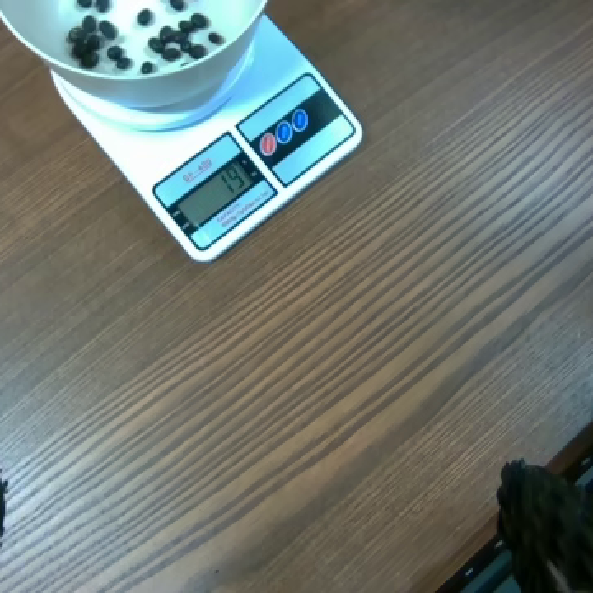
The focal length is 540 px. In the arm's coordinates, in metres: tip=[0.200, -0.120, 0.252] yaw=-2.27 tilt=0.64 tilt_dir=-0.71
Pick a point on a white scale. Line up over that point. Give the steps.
White scale: at (219, 162)
Going straight down, the gripper lands at: (259, 421)
Offset right in the picture: about -0.028 m
Offset up in the picture: about 0.173 m
Picture right, in the arm's axes = (cos(yaw), sin(yaw)) = (cos(-2.27), sin(-2.27)) = (-0.644, -0.765)
Picture up, in the arm's axes = (-sin(yaw), cos(yaw)) = (0.765, -0.644)
Move = offset right * picture right + offset up * picture up = -0.028 * (-0.644, -0.765) + 0.173 * (0.765, -0.644) = (0.150, -0.090) m
Target = tip + move = (0.200, -0.120) + (0.150, -0.090) = (0.350, -0.210) m
Distance to move = sqrt(0.150^2 + (-0.090)^2) = 0.175 m
Lined up already (within 0.02 m)? 0.175 >= 0.02, so no
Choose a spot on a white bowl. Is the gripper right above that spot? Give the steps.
White bowl: at (186, 79)
Going straight down, the gripper lands at: (259, 421)
Offset right in the picture: about -0.042 m
Offset up in the picture: about 0.191 m
Picture right, in the arm's axes = (cos(yaw), sin(yaw)) = (cos(-2.27), sin(-2.27)) = (-0.644, -0.765)
Picture up, in the arm's axes = (-sin(yaw), cos(yaw)) = (0.765, -0.644)
Move = offset right * picture right + offset up * picture up = -0.042 * (-0.644, -0.765) + 0.191 * (0.765, -0.644) = (0.173, -0.091) m
Target = tip + move = (0.200, -0.120) + (0.173, -0.091) = (0.373, -0.211) m
Distance to move = sqrt(0.173^2 + (-0.091)^2) = 0.195 m
Lined up (within 0.02 m)? 0.195 >= 0.02, so no
